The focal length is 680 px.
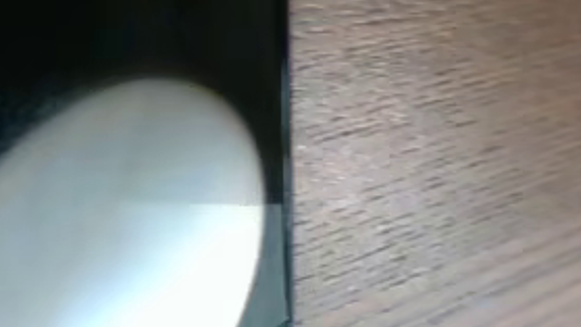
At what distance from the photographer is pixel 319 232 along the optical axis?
0.419 ft

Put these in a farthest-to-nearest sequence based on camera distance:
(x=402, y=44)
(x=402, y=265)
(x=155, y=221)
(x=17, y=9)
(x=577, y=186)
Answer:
1. (x=577, y=186)
2. (x=402, y=265)
3. (x=402, y=44)
4. (x=155, y=221)
5. (x=17, y=9)

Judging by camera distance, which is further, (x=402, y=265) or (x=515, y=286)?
(x=515, y=286)

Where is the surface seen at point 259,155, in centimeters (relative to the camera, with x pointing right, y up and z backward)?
(-0.4, 0.1, -10.0)

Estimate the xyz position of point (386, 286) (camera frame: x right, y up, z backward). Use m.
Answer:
(0.021, -0.026, -0.145)

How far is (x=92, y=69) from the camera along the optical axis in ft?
0.256

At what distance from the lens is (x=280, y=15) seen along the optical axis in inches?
3.66

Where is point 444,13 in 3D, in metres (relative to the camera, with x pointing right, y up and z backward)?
(0.028, 0.027, -0.119)

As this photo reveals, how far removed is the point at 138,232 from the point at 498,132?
0.275 ft

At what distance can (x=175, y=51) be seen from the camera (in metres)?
0.084

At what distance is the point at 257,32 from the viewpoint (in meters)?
0.091

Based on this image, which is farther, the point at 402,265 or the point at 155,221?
the point at 402,265

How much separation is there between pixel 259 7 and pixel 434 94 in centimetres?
4.9

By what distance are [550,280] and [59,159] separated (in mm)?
146

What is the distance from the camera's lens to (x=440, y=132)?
132mm

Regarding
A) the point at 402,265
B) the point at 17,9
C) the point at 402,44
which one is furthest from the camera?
the point at 402,265

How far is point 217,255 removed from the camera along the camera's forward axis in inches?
4.00

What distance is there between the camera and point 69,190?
82 millimetres

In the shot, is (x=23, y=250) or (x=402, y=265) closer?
(x=23, y=250)

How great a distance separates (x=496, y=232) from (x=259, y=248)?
74mm

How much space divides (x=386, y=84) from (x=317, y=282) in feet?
0.136

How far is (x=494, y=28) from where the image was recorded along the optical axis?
0.127 meters
